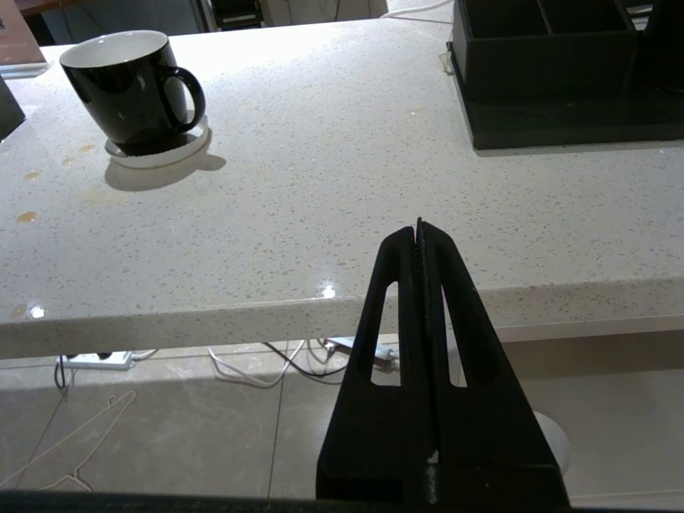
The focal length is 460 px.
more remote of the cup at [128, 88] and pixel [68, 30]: Pixel [68, 30].
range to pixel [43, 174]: 42.6 centimetres.
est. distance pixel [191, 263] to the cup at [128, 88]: 18.1 centimetres.
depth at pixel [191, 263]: 32.5 centimetres.
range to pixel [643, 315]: 28.2 centimetres.
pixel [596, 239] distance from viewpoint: 30.3 centimetres.
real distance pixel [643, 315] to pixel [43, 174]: 49.3 centimetres.
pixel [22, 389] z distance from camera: 131.8 centimetres.
